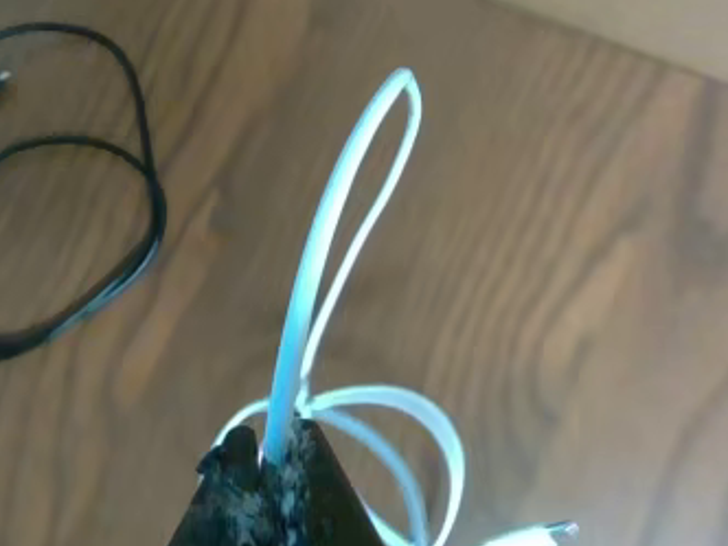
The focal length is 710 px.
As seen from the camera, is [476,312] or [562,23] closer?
[476,312]

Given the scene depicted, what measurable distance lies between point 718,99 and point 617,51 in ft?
0.171

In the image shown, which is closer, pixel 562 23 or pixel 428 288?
pixel 428 288

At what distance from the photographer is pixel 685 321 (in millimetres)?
348

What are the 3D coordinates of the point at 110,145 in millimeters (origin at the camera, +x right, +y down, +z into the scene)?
(-136, -68, 365)

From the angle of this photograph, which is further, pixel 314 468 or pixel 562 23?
pixel 562 23

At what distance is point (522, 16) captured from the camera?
0.381 meters

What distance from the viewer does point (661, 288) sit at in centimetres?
35.1

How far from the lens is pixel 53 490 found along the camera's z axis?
0.330 metres

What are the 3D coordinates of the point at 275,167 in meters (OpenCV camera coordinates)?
(-0.046, -0.054, 0.363)

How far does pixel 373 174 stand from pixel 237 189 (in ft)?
0.229

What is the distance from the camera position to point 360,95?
0.372 metres

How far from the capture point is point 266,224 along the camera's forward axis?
0.357m

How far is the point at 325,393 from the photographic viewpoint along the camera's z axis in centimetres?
33.8

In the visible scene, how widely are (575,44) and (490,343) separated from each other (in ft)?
0.524

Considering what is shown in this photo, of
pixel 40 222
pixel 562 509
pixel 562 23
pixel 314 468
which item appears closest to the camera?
pixel 314 468

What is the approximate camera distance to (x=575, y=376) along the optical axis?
343 mm

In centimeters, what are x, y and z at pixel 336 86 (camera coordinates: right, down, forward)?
(-1.5, -9.8, 37.2)

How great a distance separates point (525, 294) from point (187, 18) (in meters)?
0.232

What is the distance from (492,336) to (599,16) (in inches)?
6.67

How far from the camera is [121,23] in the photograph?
382mm

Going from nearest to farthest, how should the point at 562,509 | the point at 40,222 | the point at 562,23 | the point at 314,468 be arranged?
the point at 314,468 < the point at 562,509 < the point at 40,222 < the point at 562,23

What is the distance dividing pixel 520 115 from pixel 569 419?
0.149m
